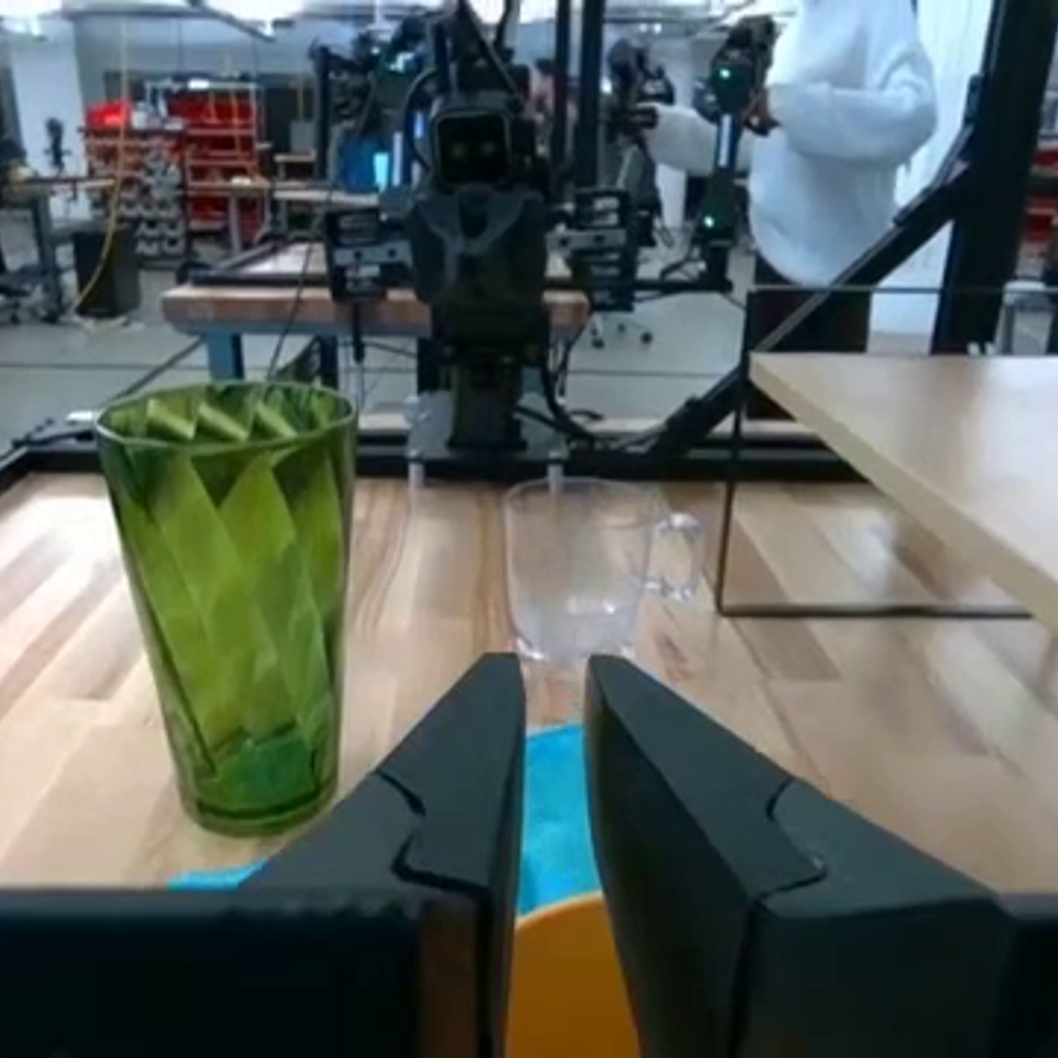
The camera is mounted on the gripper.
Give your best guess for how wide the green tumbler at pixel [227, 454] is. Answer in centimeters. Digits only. 7.3
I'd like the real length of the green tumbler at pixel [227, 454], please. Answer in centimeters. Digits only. 17.4
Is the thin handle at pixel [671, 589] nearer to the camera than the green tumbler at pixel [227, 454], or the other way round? green tumbler
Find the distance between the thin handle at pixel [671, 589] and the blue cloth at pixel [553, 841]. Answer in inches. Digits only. 10.0
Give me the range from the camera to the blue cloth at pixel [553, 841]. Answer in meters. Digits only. 0.342
